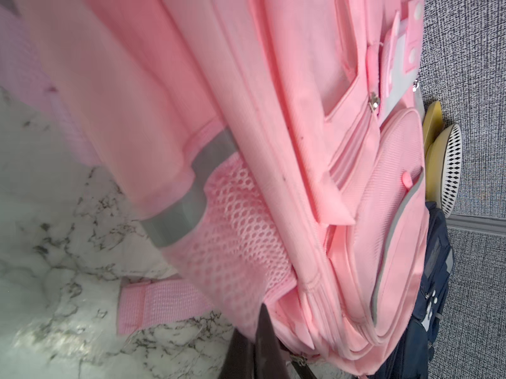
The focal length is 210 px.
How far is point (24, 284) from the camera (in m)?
0.094
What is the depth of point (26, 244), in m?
0.094
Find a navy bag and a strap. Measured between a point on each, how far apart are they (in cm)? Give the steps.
Navy bag: pixel (406, 363), depth ≈ 35.6 cm
Strap: pixel (163, 302), depth ≈ 13.3 cm
Difference across the image ≈ 38.3 cm
Depth difference = 35.6 - 13.3 = 22.3 cm
Distance = √(difference across the image² + depth difference²) = √(38.3² + 22.3²) = 44.3 cm
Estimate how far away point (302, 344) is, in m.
0.157
